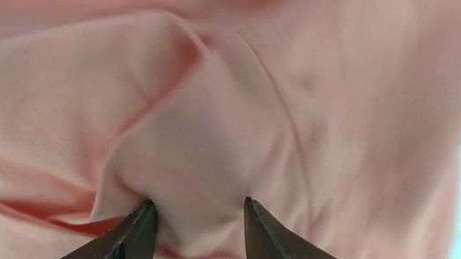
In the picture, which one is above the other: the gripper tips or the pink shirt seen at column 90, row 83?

The pink shirt seen at column 90, row 83.

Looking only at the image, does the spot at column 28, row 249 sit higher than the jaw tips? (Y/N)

N.

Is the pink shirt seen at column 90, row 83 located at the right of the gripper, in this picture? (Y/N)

N.

